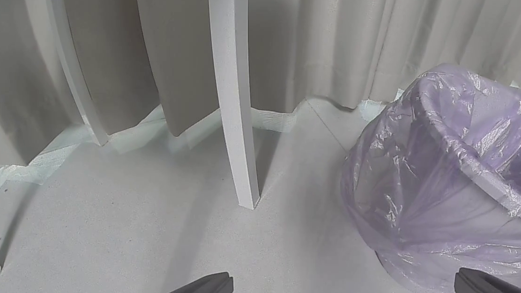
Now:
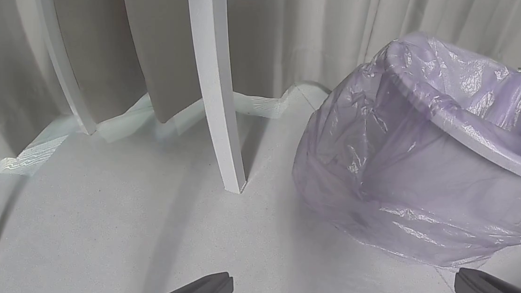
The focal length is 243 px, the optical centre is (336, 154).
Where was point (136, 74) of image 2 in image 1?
[149, 88]
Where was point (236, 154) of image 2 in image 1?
[251, 169]
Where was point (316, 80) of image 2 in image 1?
[326, 95]
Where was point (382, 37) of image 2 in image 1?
[393, 54]
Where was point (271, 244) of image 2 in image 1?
[285, 259]
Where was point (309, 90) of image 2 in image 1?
[319, 104]
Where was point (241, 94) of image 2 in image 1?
[253, 108]
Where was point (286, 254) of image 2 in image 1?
[299, 269]
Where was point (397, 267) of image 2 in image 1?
[407, 282]
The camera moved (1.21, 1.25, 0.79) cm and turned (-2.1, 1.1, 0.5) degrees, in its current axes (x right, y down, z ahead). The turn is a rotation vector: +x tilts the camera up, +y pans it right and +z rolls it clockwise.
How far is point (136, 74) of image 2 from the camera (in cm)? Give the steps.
Same point in image 1: (149, 88)
Lens distortion: too large to triangulate
Depth by eye: about 38.1 cm
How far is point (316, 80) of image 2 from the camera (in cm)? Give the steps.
Same point in image 1: (326, 95)
Lens distortion: small
Corrected for the turn = (326, 95) rotated by (2.1, -1.1, -0.5) degrees = (321, 86)
Parallax in y = 86 - 80 = 6 px, too small to triangulate
Depth by eye: about 57.8 cm
